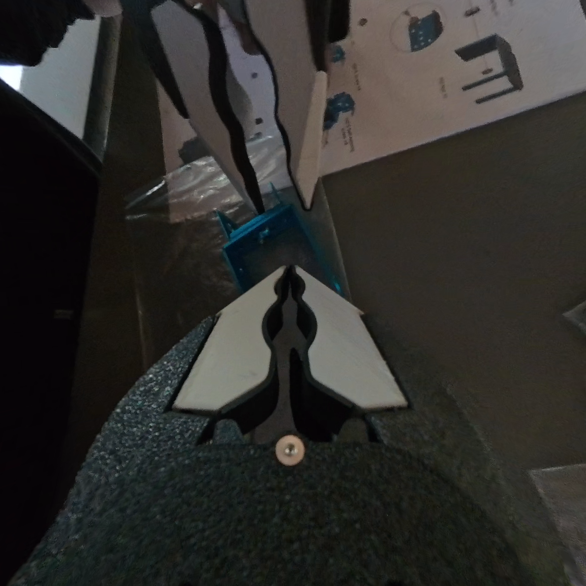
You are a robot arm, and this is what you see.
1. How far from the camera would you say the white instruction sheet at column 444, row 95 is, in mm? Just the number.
154
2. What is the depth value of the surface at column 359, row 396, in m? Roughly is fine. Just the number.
0.07
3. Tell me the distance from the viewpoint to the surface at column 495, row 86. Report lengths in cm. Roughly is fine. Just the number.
15
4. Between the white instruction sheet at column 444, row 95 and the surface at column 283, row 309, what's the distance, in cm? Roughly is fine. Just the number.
17
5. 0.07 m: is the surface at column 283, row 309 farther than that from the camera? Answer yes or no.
Yes
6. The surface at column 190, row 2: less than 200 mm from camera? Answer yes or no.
Yes
